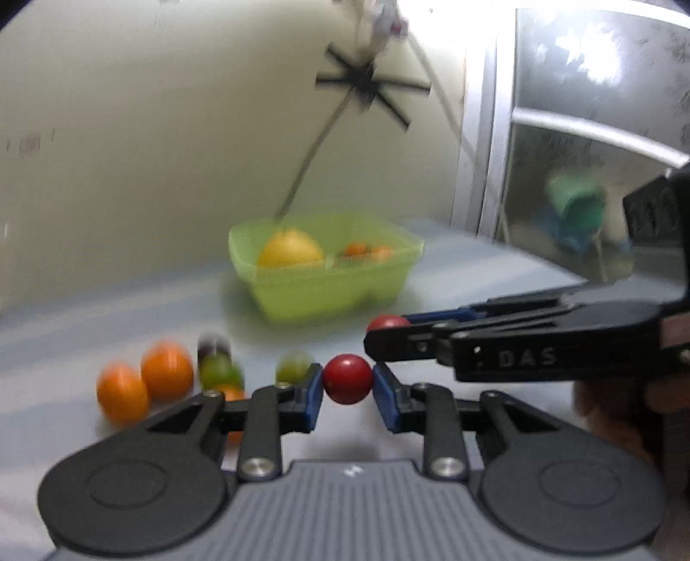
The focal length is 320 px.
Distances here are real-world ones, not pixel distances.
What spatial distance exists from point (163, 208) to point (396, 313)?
32.5 centimetres

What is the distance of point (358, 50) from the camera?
39.4 centimetres

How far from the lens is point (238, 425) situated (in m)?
0.09

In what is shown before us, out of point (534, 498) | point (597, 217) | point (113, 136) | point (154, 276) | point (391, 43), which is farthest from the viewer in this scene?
point (597, 217)

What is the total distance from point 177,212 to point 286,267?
0.22 m

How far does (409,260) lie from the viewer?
0.926 feet

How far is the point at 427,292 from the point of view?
1.107 feet

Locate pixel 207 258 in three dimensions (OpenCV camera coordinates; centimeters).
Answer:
(-20.6, -5.5, 42.6)

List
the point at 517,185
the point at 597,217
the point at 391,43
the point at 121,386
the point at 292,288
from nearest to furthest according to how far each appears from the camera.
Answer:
the point at 121,386, the point at 292,288, the point at 391,43, the point at 597,217, the point at 517,185

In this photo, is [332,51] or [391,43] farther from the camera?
[391,43]

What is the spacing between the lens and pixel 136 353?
0.744ft

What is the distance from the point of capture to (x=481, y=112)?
53.1 cm

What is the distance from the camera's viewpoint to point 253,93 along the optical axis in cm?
35.7

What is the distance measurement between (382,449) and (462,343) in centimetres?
8.7

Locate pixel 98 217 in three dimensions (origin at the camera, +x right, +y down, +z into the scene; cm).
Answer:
(-32.7, -10.3, 31.1)

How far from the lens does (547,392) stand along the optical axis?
203 millimetres

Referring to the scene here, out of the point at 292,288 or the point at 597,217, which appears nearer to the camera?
the point at 292,288

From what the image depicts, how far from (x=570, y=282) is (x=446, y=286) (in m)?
0.20

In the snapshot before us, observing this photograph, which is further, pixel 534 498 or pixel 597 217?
pixel 597 217

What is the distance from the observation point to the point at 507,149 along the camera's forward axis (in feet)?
1.80

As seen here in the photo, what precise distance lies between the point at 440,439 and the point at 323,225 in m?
0.36

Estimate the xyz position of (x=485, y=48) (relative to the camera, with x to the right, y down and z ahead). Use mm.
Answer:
(274, -508, 469)

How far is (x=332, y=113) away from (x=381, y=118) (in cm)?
9.4
